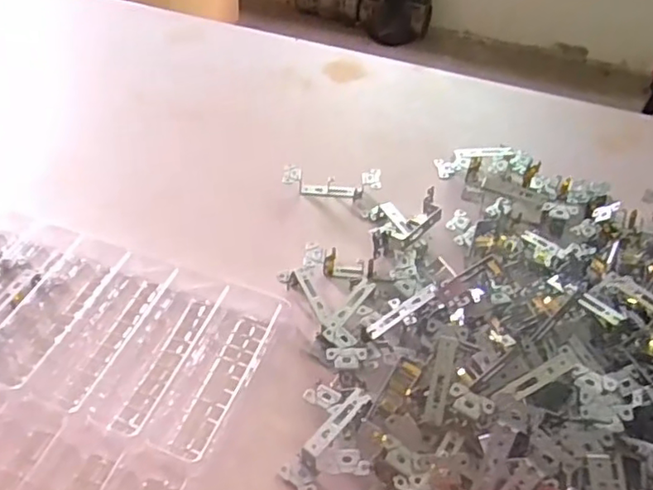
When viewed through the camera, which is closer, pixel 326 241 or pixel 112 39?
pixel 326 241

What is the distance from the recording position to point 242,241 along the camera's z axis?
2.057ft

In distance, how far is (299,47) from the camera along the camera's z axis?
934 mm

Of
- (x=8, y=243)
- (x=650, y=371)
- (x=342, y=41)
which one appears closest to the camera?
(x=650, y=371)

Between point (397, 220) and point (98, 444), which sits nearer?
point (98, 444)

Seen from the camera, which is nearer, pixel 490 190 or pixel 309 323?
pixel 309 323

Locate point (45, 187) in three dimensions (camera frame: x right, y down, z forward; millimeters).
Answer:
(-307, -63, 659)

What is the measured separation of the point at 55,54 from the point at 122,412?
66.4 cm

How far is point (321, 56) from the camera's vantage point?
0.91m

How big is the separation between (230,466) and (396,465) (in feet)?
0.41

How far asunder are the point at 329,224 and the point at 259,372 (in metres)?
0.20

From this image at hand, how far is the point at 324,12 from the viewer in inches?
106.79

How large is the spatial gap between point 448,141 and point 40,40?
673 millimetres

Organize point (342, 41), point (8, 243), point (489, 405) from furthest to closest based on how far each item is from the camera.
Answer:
point (342, 41) → point (8, 243) → point (489, 405)

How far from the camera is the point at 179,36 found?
3.192 ft

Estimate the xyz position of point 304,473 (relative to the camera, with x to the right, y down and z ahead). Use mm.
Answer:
(-17, 172, 461)

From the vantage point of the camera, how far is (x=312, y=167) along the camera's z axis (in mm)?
719

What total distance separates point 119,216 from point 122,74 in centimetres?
33.4

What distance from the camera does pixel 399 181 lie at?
2.336 ft

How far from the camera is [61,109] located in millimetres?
785

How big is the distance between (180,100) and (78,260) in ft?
0.99

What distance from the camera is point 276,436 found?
48.4 centimetres

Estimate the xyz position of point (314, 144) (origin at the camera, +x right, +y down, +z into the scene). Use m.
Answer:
(-0.014, -0.123, 0.749)
